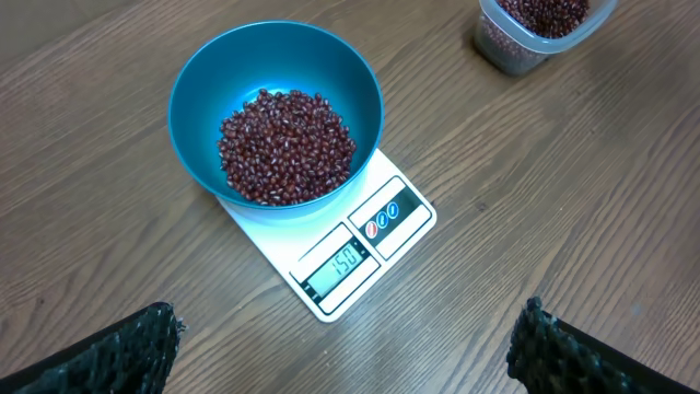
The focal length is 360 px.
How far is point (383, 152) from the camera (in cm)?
38.5
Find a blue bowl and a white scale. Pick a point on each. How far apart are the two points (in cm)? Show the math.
Blue bowl: pixel (276, 55), depth ≈ 32.6 cm
White scale: pixel (331, 242), depth ≈ 32.9 cm
Difference in the image plane ≈ 18.0 cm
Depth difference = 32.9 - 32.6 = 0.3 cm
Straight-line distance = √(difference in the image plane² + depth difference²) = √(18.0² + 0.3²) = 18.0 cm
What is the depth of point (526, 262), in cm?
36.0
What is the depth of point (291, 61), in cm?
33.4
